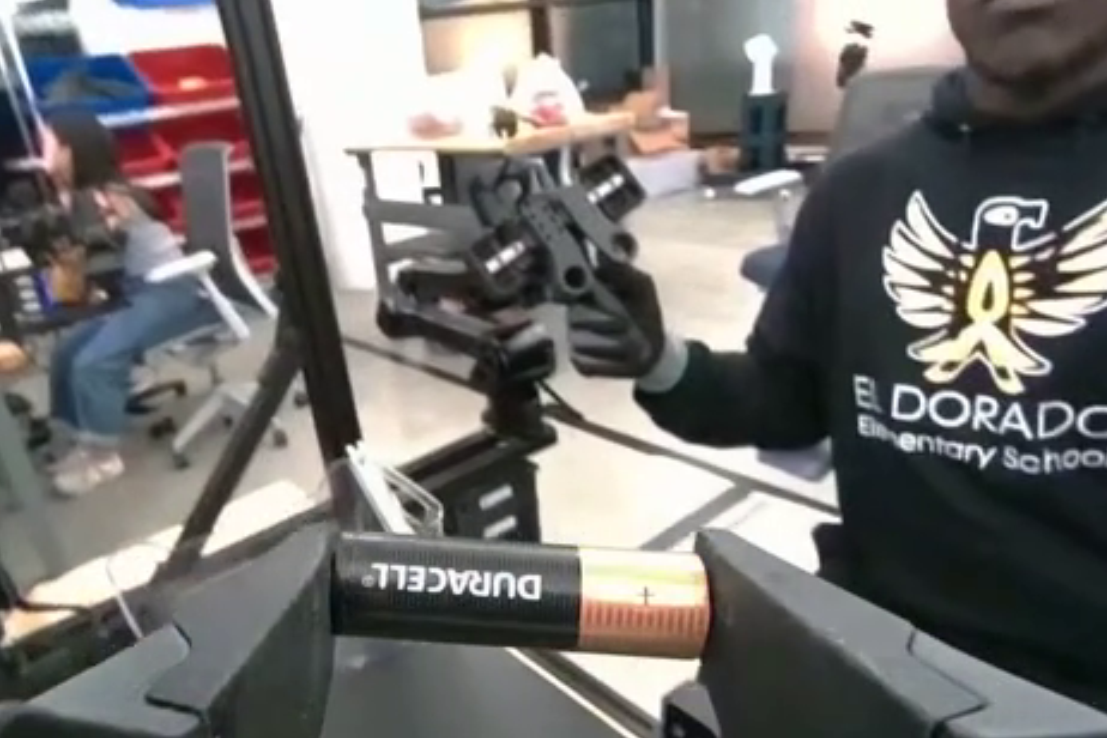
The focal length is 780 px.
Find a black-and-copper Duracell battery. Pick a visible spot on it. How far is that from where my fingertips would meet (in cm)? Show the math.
Where the fingertips would meet: pixel (519, 572), depth ≈ 11.0 cm
Black-and-copper Duracell battery: pixel (475, 593), depth ≈ 9.8 cm
Forward = object depth - fingertip depth = 9.8 - 11.0 = -1.2 cm
Right of the fingertips ≈ -0.7 cm
Down from the fingertips ≈ 0.1 cm
Straight-line distance = √(forward² + right² + down²) = √((-1.2)² + (-0.7)² + 0.1²) = 1.4 cm
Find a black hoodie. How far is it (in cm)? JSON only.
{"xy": [981, 327], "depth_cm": 66.0}
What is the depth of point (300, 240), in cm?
75.6
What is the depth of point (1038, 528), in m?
0.664
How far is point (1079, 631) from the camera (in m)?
0.658
